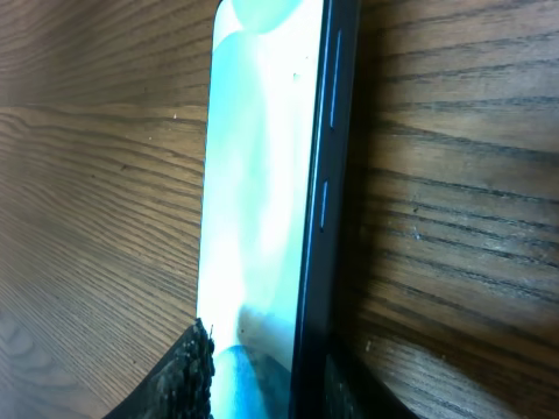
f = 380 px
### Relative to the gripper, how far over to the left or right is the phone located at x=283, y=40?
Right: 0.1 in

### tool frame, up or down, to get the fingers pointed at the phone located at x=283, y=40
Up

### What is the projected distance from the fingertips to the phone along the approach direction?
0.9 in

